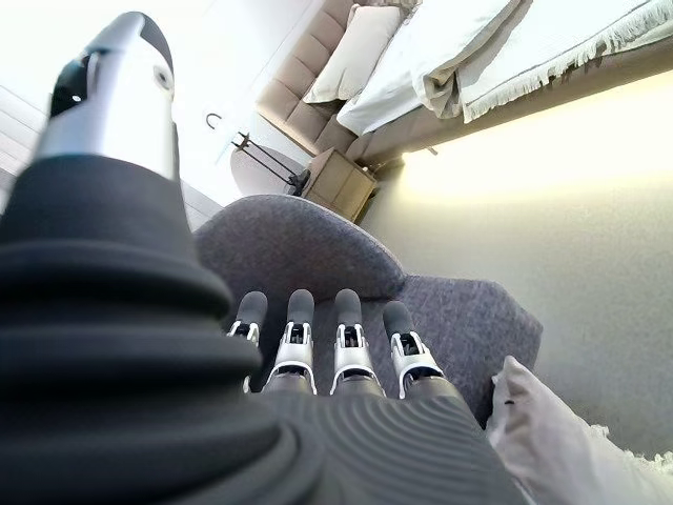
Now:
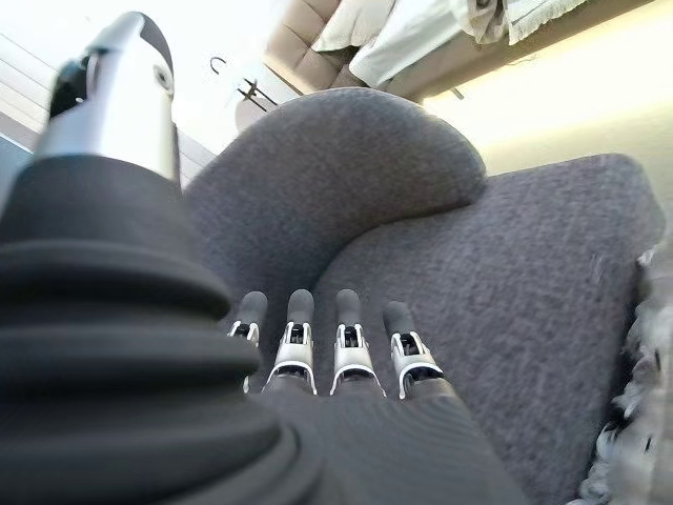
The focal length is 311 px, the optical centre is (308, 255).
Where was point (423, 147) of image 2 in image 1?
[350, 252]
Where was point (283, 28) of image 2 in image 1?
[276, 83]
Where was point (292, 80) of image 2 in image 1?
[285, 128]
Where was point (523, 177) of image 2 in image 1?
[421, 288]
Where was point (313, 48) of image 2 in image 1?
[304, 100]
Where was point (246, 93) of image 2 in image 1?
[239, 144]
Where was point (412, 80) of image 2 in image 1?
[391, 136]
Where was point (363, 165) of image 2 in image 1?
[309, 255]
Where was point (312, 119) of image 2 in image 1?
[267, 217]
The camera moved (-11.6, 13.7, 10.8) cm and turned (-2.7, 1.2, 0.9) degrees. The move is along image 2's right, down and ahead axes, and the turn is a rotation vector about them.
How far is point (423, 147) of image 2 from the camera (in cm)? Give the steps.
Match in image 1: (350, 252)
Lens distortion: small
Without the rotation = (350, 252) rotated by (2.7, -1.2, -0.9) degrees = (343, 237)
Parallax in y = 237 - 147 = 90 px
Pixels from centre = 237 - 255 = -18 px
Depth = (focal length * move down - pixels from centre * move ahead) / parallax = (311 * 13.7 - (-18) * 10.8) / 90 = (4260.7 - (-194.4)) / 90 = 4455.1 / 90 = 49.5 cm
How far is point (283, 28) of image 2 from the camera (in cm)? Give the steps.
Match in image 1: (276, 83)
Lens distortion: small
Without the rotation = (276, 83) rotated by (2.7, -1.2, -0.9) degrees = (266, 63)
Parallax in y = 63 - 28 = 35 px
Pixels from centre = 63 - 255 = -192 px
Depth = (focal length * move down - pixels from centre * move ahead) / parallax = (311 * 13.7 - (-192) * 10.8) / 35 = (4260.7 - (-2073.6)) / 35 = 6334.3 / 35 = 181.0 cm
